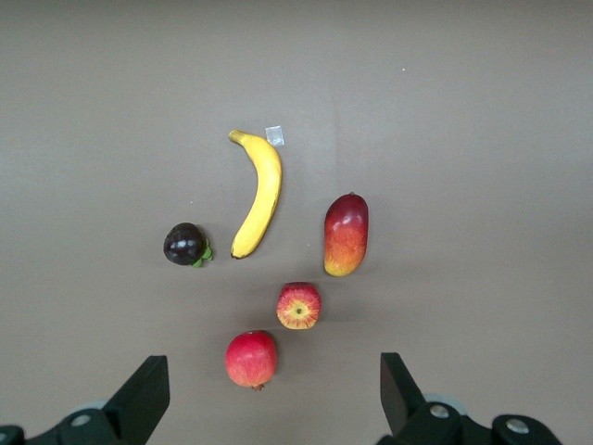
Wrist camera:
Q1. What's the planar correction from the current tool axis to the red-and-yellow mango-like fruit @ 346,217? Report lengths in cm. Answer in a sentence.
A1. To center the red-and-yellow mango-like fruit @ 346,217 on the tool axis, the gripper moves 7.5 centimeters to the right and 4.5 centimeters up.

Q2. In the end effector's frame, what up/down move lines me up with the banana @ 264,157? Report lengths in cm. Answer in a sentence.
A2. The up/down move of the end effector in its own frame that lines it up with the banana @ 264,157 is 13.0 centimeters up.

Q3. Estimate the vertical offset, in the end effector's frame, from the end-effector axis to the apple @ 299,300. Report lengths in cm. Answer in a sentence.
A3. In the gripper's frame, the vertical correction needed to align with the apple @ 299,300 is 7.2 centimeters down.

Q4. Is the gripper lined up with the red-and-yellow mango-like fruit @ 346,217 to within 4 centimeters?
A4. no

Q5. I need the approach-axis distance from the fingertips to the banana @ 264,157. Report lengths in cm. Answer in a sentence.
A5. Along the gripper's pointing direction, the banana @ 264,157 lies ahead of the fingertips by 36.4 centimeters.

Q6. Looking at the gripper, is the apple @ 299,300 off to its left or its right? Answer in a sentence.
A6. The apple @ 299,300 is positioned to the gripper's right.

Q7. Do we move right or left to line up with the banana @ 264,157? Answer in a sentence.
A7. With the gripper as reference, the banana @ 264,157 sits to the left.

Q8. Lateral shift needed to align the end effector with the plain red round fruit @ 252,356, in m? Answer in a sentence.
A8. Lining my fingers up with the plain red round fruit @ 252,356 takes a sideways move of 0.058 meters to the left.

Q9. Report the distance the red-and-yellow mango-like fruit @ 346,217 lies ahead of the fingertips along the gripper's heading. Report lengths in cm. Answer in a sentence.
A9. The along-axis distance from the fingertips to the red-and-yellow mango-like fruit @ 346,217 works out to 33.8 centimeters.

